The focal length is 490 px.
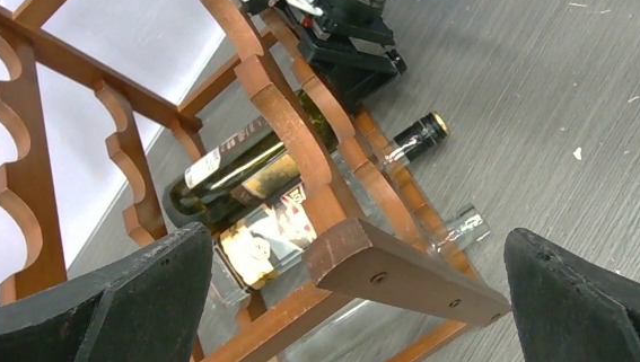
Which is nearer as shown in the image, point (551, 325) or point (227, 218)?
point (551, 325)

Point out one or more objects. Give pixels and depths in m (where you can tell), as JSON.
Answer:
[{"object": "clear bottle", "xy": [465, 226]}, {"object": "dark bottle", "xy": [247, 167], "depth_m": 0.499}]

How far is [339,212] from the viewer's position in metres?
0.20

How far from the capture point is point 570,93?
42.0 cm

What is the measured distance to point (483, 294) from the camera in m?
0.32

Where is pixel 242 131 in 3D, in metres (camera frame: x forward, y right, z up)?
(0.509, -0.079, 0.051)

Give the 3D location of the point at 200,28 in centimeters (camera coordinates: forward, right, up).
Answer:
(71.7, -17.1, 22.0)

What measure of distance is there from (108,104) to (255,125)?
0.17m

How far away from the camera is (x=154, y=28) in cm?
67.9

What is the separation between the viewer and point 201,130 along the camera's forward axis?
674mm

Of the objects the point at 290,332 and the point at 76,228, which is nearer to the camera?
the point at 290,332

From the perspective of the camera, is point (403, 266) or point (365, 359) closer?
point (403, 266)

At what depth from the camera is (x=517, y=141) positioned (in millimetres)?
433

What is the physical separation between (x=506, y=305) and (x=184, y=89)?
0.54m

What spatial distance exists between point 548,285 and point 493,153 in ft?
1.16

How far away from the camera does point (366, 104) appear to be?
0.54 meters

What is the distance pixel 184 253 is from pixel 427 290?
157mm

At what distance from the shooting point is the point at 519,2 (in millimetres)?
476
